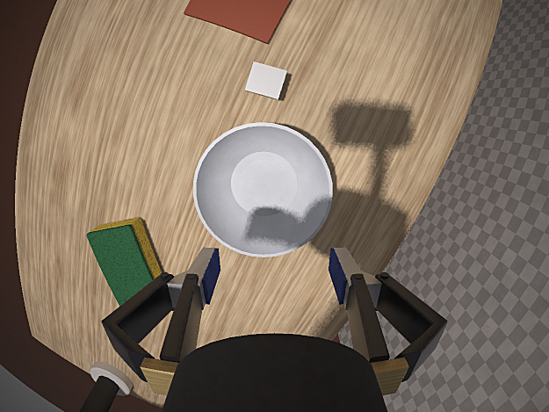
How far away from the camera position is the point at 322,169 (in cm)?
23.7

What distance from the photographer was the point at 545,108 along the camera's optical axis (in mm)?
376

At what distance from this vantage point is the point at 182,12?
8.65 inches

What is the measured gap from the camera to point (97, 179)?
279mm

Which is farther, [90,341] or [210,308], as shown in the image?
[90,341]

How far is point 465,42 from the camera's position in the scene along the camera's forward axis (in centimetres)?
21.8

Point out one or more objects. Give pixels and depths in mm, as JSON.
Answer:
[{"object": "bowl", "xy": [263, 190], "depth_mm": 276}, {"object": "sponge", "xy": [124, 256], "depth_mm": 278}, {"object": "block", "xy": [265, 81], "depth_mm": 226}]

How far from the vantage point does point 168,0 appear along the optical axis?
0.214 m

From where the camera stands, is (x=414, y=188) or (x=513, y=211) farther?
(x=513, y=211)

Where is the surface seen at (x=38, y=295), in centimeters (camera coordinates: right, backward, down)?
(-43.0, -35.0, 16.6)

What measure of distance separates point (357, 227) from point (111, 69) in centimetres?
32.6

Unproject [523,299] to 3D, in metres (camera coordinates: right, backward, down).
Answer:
(0.455, -0.335, 0.177)

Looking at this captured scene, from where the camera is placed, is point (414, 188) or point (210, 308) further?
point (210, 308)

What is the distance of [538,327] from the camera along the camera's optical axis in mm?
277

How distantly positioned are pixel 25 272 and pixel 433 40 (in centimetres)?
69.0

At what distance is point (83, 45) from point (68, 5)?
72mm

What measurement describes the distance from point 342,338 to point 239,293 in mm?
756

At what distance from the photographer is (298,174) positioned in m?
0.268
